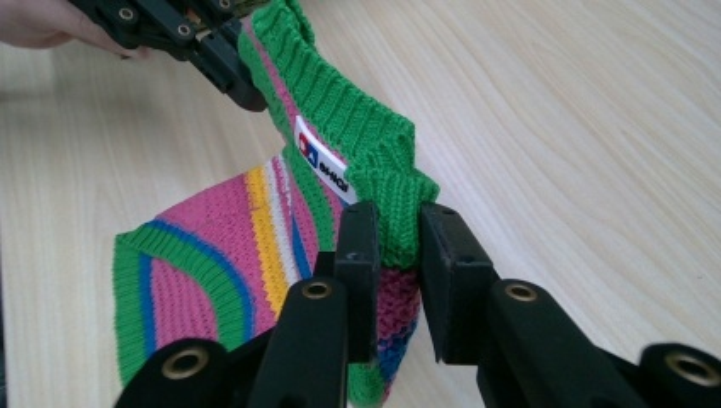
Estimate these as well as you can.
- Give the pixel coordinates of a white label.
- (325, 170)
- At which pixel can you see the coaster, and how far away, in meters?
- no coaster in view
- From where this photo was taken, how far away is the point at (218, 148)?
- about 0.275 m
